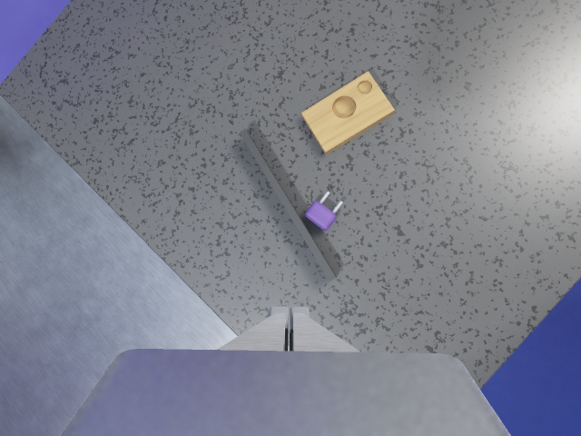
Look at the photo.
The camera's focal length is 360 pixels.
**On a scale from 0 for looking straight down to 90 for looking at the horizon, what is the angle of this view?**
12°

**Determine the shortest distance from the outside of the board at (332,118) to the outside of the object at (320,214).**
5 cm

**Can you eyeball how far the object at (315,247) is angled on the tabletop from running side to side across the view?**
59°

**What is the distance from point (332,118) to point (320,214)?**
12 cm

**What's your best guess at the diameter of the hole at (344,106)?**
3 cm

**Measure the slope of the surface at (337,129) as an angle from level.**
0°

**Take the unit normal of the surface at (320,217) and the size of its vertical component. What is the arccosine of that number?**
2°

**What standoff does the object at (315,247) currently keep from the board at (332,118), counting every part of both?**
7 cm

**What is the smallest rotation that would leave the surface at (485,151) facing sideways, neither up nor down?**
90°

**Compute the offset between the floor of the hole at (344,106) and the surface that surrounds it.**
1 cm

